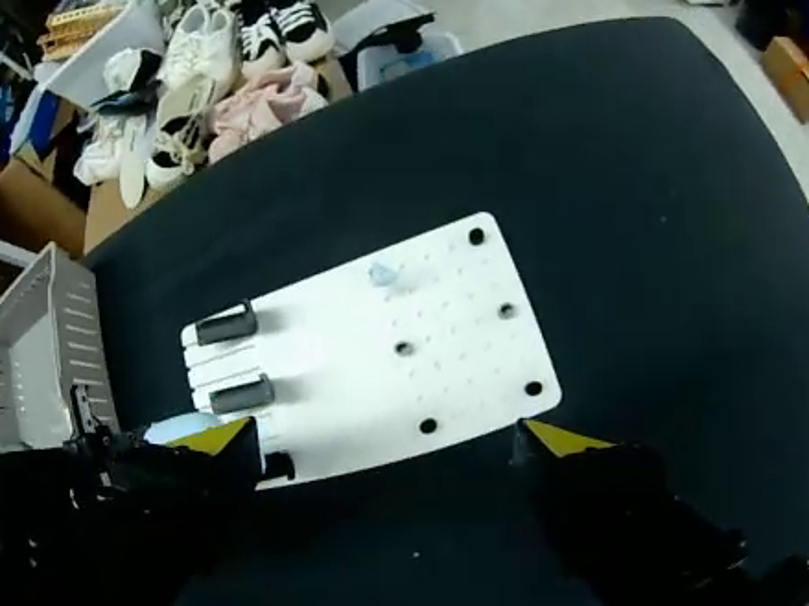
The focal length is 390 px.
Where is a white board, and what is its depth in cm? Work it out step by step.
Location: (356, 396)
Endpoints: (331, 270), (402, 460)
Apparent span = √((402 - 331)² + (460 - 270)²) = 203 px
Actual span ≈ 16.0 cm
Distance from the camera = focal length × actual span / apparent span = 390 × 16.0 / 203 = 30.7 cm
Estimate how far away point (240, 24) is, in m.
0.693
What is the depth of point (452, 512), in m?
0.259
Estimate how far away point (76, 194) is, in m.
1.118
